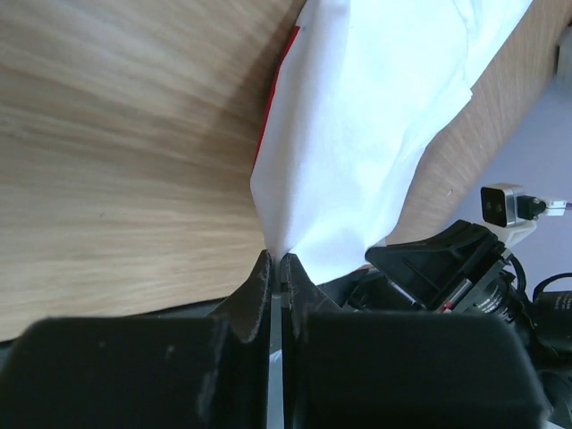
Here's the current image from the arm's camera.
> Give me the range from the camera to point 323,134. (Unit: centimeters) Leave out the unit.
19.0
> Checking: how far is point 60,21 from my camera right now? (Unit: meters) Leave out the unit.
0.099
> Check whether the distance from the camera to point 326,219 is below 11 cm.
Nope
